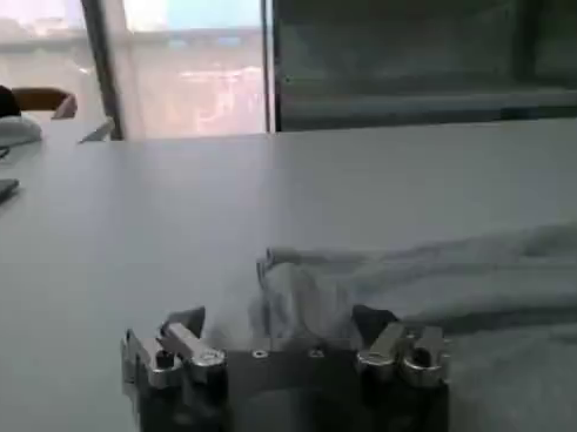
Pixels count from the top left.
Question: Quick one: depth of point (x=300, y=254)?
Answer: Approximately 28.8 cm.

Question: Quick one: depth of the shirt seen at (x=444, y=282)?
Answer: Approximately 26.1 cm.

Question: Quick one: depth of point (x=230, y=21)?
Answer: Approximately 154.5 cm.

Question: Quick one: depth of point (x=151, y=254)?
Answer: Approximately 30.1 cm.

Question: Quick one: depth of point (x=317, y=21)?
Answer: Approximately 138.5 cm.

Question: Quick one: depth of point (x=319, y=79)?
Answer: Approximately 146.9 cm.

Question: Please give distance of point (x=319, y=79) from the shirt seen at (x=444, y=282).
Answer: Approximately 133.0 cm.

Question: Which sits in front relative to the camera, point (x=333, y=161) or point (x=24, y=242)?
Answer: Point (x=24, y=242).

